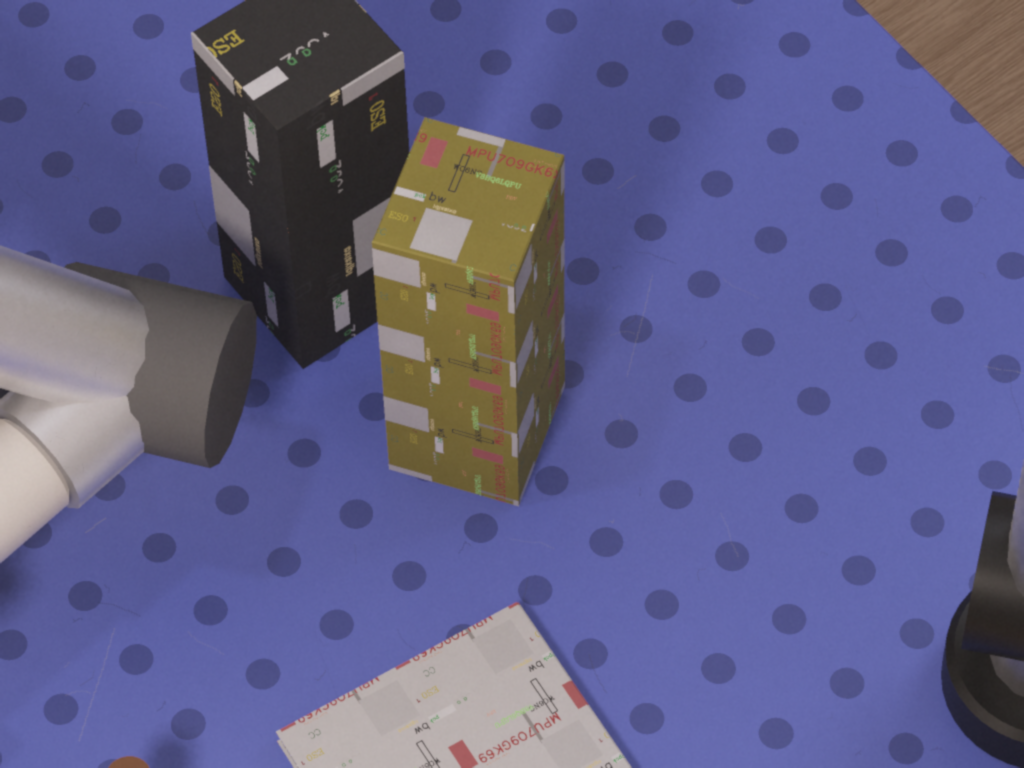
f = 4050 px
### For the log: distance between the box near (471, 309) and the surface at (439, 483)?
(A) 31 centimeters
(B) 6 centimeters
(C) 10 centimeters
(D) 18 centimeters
D

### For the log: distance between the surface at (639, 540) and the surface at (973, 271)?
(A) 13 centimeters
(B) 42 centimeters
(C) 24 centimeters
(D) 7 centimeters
C

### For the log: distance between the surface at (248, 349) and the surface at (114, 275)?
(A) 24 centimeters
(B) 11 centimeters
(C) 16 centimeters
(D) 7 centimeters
D

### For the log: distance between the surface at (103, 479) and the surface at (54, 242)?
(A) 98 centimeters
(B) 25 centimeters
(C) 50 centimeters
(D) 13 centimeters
B

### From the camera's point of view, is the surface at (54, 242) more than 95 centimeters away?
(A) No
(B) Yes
B

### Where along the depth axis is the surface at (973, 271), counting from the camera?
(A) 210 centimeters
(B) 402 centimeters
A

